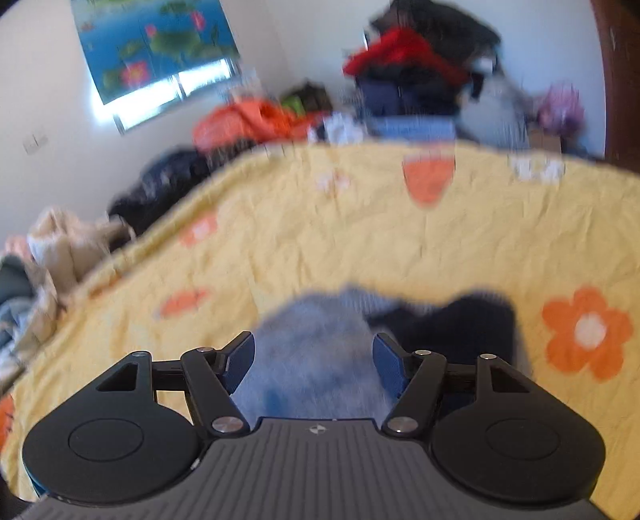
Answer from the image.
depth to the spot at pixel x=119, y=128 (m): 1.538
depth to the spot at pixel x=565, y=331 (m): 0.177
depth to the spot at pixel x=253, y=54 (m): 2.103
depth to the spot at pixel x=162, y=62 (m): 1.582
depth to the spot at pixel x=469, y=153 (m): 0.459
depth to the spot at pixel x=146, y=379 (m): 0.068
